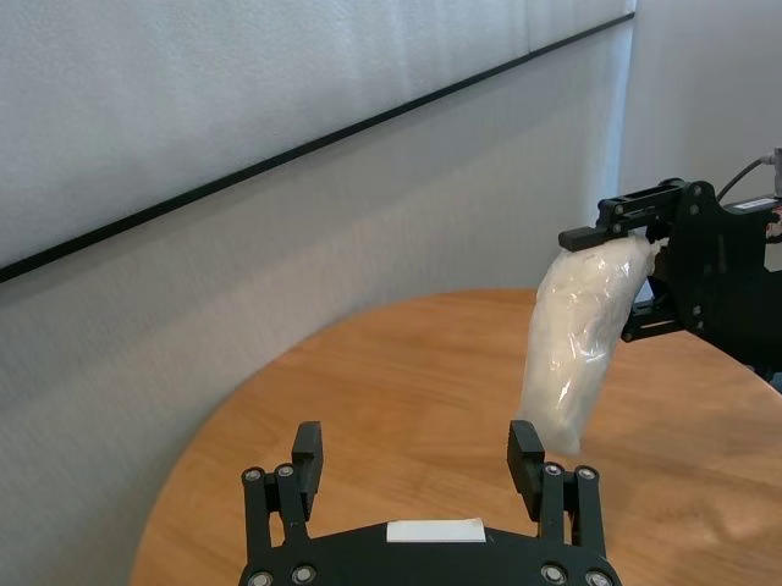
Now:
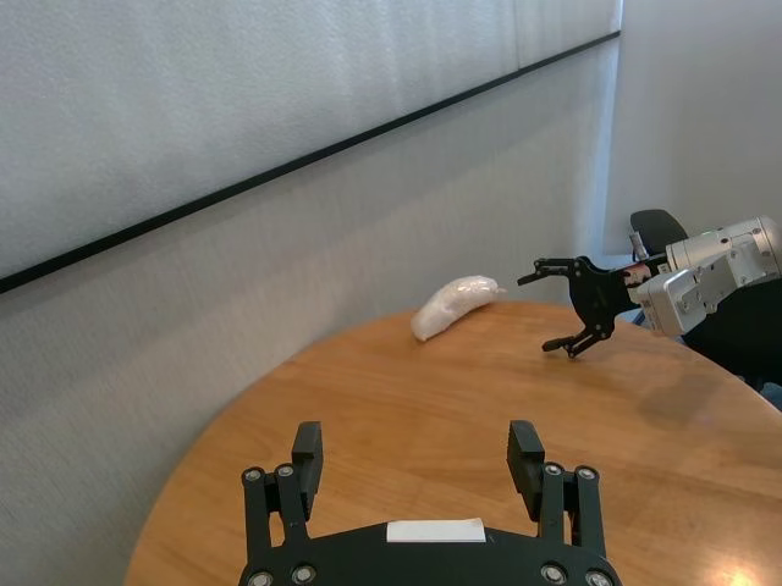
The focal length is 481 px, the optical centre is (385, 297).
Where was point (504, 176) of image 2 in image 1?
[512, 162]
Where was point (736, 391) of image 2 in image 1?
[745, 381]
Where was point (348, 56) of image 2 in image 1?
[356, 40]
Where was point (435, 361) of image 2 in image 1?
[441, 349]
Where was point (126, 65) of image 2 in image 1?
[131, 49]
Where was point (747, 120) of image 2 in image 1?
[763, 104]
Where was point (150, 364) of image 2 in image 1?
[158, 349]
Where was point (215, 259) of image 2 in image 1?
[222, 245]
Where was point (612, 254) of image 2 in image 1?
hidden
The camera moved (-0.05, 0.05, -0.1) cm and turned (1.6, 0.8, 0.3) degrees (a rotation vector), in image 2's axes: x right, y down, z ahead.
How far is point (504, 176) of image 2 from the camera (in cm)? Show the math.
In image 1: (512, 162)
Lens distortion: small
Corrected for the turn = (512, 162) rotated by (-1.6, -0.8, -0.3) degrees = (503, 176)
Disparity in x = 503 - 504 = -1 px, too small to triangulate
Estimated depth ≈ 92.7 cm
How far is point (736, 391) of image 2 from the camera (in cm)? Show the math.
In image 1: (745, 381)
Lens distortion: small
Corrected for the turn = (745, 381) rotated by (-1.6, -0.8, -0.3) degrees = (737, 392)
Disparity in x = 737 - 736 = 1 px, too small to triangulate
Estimated depth ≈ 45.1 cm
